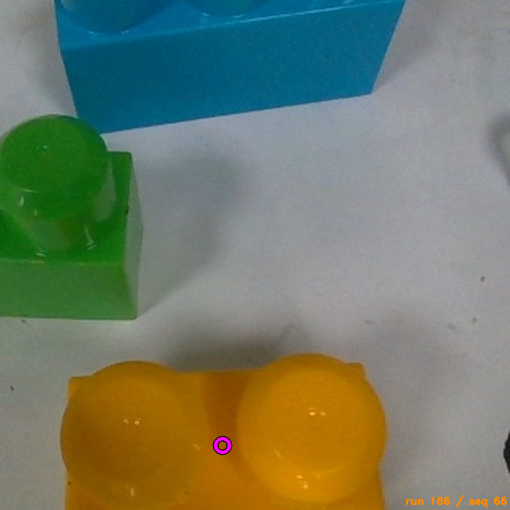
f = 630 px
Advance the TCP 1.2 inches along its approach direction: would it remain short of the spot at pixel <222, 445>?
No

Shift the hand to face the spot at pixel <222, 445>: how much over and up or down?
Left 0.1 inches, down 0.7 inches

